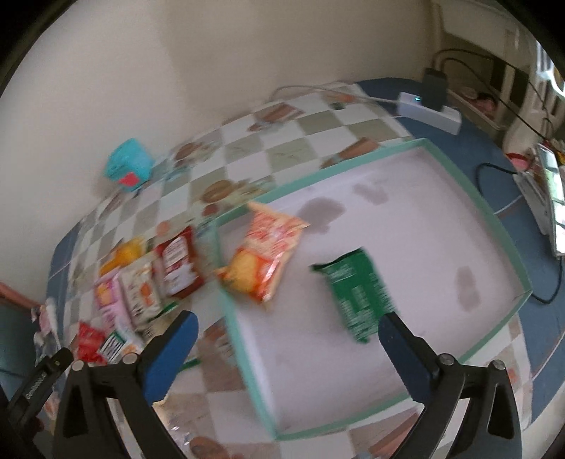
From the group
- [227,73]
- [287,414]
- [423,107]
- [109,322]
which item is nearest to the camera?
[287,414]

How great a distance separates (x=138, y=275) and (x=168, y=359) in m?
0.204

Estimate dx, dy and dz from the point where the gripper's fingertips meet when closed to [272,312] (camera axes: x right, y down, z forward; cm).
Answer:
(-1.4, 2.4, 7.2)

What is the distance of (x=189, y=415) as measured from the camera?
171 millimetres

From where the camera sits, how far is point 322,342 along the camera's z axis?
0.586 ft

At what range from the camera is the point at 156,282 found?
254mm

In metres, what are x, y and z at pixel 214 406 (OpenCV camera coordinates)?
(-0.074, 0.163, 0.173)

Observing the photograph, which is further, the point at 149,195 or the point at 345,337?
the point at 149,195

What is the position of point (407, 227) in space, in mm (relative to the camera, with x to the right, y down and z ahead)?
(127, -23, 202)

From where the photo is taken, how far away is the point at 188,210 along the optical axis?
0.293 m

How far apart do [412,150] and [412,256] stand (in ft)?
0.477

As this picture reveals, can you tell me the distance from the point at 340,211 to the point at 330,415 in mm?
205

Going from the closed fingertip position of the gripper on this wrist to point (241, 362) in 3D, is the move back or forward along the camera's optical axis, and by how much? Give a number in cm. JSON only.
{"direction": "forward", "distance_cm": 3.2}

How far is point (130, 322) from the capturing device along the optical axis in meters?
0.228

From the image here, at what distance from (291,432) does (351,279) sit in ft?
0.503

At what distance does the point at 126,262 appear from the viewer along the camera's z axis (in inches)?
9.49

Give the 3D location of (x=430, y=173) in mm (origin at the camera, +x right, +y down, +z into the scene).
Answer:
(185, -97, 222)

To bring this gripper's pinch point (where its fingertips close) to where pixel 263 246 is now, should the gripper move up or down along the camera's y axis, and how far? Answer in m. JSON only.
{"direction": "up", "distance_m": 0.039}

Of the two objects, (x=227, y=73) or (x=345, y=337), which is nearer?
(x=345, y=337)

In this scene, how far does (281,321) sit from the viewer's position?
19.5 centimetres

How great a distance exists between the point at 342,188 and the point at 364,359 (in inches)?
7.27

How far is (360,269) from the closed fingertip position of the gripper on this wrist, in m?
0.077

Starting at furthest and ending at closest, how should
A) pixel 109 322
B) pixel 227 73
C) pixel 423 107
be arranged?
pixel 227 73 > pixel 423 107 > pixel 109 322

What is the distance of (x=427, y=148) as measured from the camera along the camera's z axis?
21.6 centimetres

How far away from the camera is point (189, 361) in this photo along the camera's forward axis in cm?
20.0

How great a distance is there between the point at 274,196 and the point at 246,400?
0.215 meters
